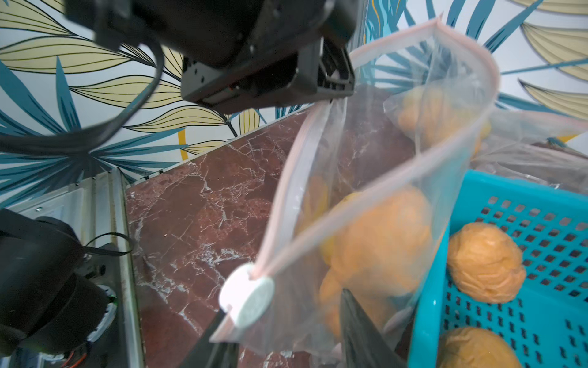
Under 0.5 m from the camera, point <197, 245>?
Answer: yes
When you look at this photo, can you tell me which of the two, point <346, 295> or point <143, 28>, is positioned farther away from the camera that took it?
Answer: point <346, 295>
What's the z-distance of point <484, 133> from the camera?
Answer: 0.375 m
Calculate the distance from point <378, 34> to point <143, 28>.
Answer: 0.722 m
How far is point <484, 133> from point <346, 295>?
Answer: 0.458 m
